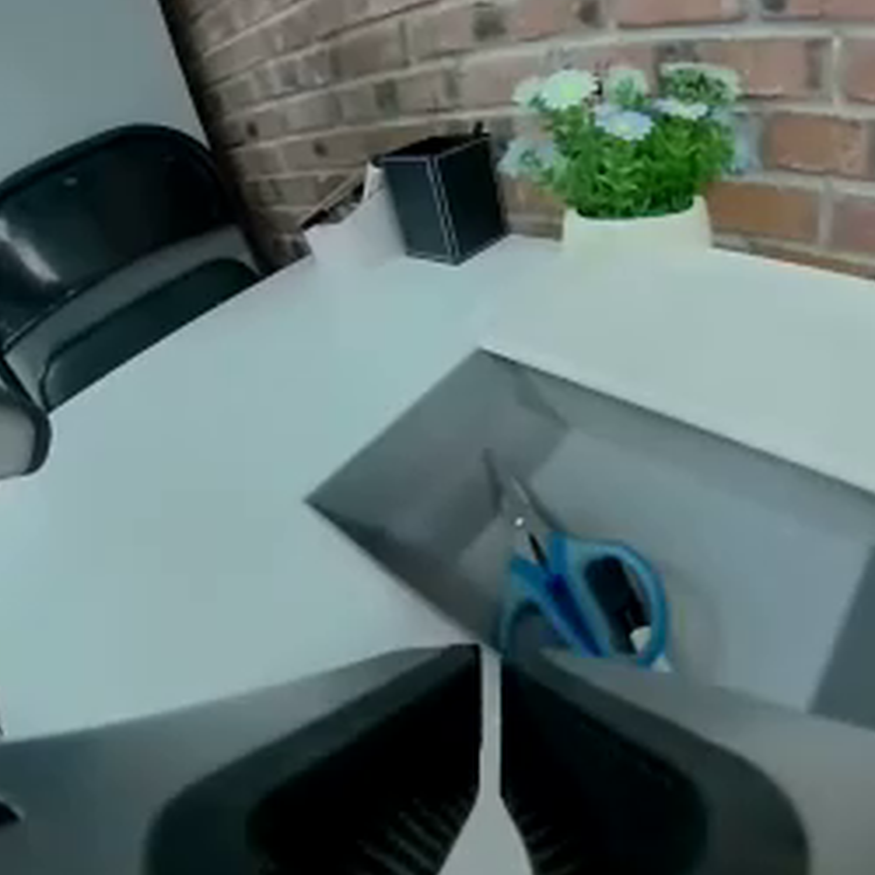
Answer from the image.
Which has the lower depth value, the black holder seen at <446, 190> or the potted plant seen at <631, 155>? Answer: the potted plant
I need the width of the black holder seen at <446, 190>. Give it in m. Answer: 0.111 metres
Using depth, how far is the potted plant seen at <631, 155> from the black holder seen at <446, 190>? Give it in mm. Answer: 224 millimetres
